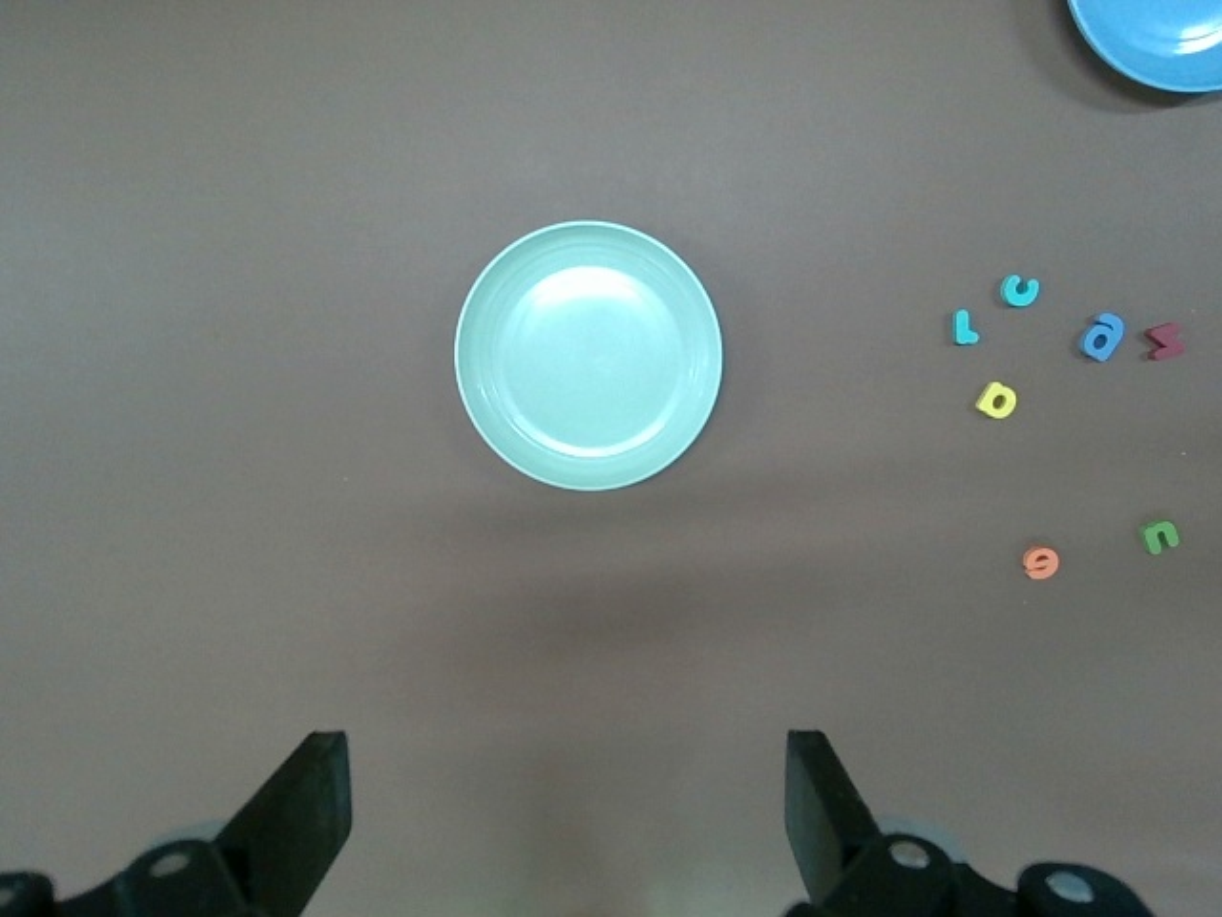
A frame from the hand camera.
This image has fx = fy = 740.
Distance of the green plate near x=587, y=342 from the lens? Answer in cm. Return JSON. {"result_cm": 56.1}
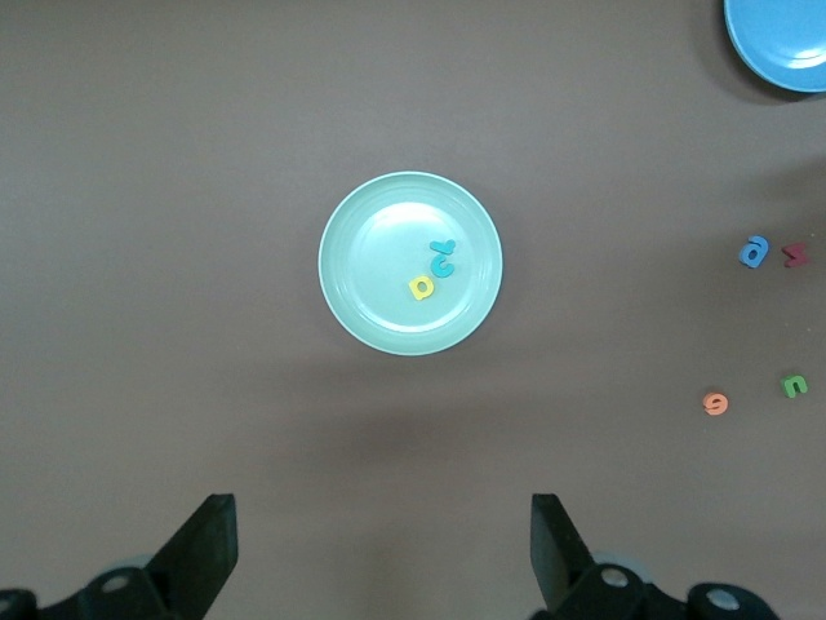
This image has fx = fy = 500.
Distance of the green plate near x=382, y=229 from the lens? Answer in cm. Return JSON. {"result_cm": 55.0}
